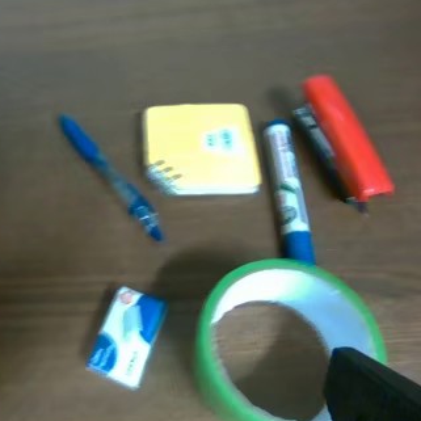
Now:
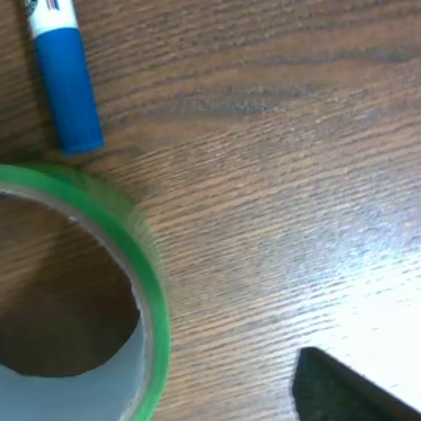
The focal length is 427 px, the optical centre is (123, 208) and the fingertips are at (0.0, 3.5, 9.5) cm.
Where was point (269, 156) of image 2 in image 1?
[407, 320]
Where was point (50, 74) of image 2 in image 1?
[294, 250]
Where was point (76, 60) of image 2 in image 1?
[308, 248]
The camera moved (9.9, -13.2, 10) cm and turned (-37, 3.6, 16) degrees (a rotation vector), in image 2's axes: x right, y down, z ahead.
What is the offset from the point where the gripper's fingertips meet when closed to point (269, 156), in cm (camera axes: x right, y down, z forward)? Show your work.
Same point in image 1: (407, 320)
Lens distortion: small
Corrected for the turn = (407, 320) rotated by (37, -3.6, -16) degrees = (377, -51)
Shift in y = -51 - 156 = -207 px
Pixels from centre = -51 - 208 = -259 px
Depth = (focal length × move down - pixels from centre × move ahead) / shift = (427 × (-13.2) - (-259) × 10) / (-207) = (-5636.4 - (-2590)) / (-207) = -3046.4 / (-207) = 14.7 cm
Right of the camera = (x - centre x) × depth / focal length = (269 - 123) × 14.7 / 427 = 5.0 cm
Down from the camera = (y - centre y) × depth / focal length = (156 - 208) × 14.7 / 427 = -1.8 cm
Offset = (right, down, depth) - fingertips = (5.0, -1.8, 14.7) - (0.0, 3.5, 9.5) = (5.0, -5.3, 5.2) cm
Between the fingers? no
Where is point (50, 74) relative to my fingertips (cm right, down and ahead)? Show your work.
Same point in image 1: (294, 250)
Lens distortion: small
Corrected for the turn = (294, 250) rotated by (37, -3.6, -16) degrees = (256, -105)
Shift in x = 256 - 50 = 206 px
Pixels from centre = 256 - 123 = 133 px
Depth = (focal length × move right - pixels from centre × move ahead) / shift = (427 × 9.9 - 133 × 10) / 206 = (4227.3 - 1330) / 206 = 2897.3 / 206 = 14.1 cm
Right of the camera = (x - centre x) × depth / focal length = (50 - 123) × 14.1 / 427 = -2.4 cm
Down from the camera = (y - centre y) × depth / focal length = (74 - 208) × 14.1 / 427 = -4.4 cm
Offset = (right, down, depth) - fingertips = (-2.4, -4.4, 14.1) - (0.0, 3.5, 9.5) = (-2.4, -7.9, 4.6) cm
Between the fingers? no
